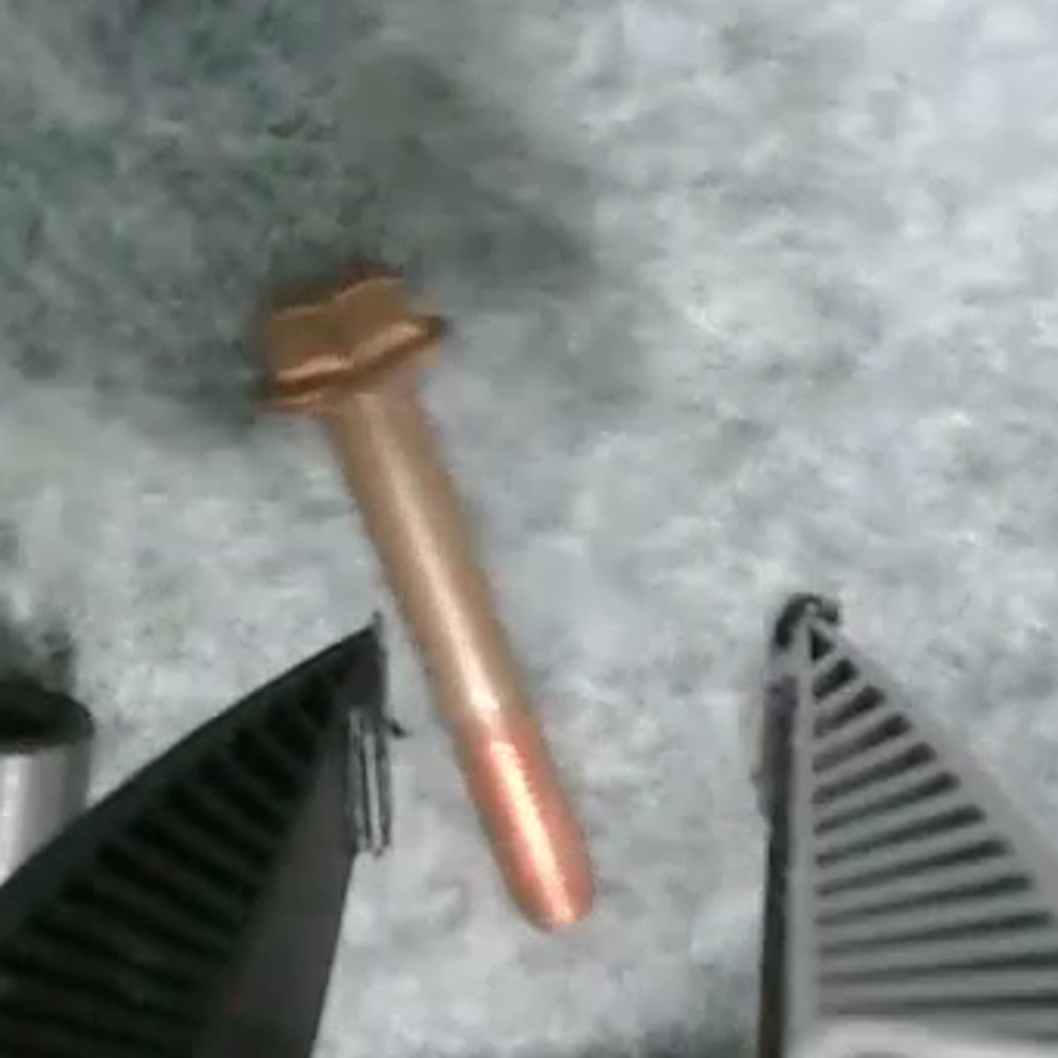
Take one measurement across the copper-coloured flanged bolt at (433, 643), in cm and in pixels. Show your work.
True size ≈ 6.4 cm
Opposite edges: (334, 287), (491, 851)
Size in pixels = √((491 - 334)² + (851 - 287)²) = 585 px
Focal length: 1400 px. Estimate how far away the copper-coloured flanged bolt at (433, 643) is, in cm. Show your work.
Depth = focal length × true size / size in pixels = 1400 × 6.4 / 585 = 15.3 cm
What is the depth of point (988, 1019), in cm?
7.6
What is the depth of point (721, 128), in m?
0.150
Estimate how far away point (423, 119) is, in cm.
14.4
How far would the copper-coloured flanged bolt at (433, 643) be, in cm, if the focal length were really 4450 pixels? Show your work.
Depth = focal length × true size / size in pixels = 4450 × 6.4 / 585 = 48.7 cm
